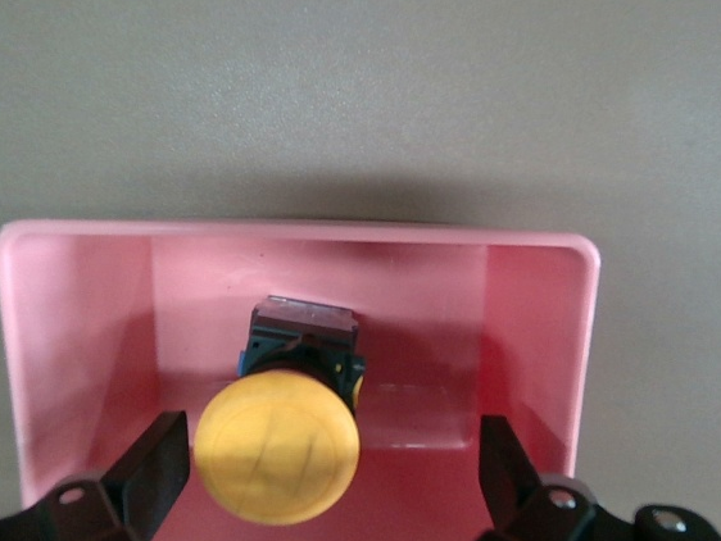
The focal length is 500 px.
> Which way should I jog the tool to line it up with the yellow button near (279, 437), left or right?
left
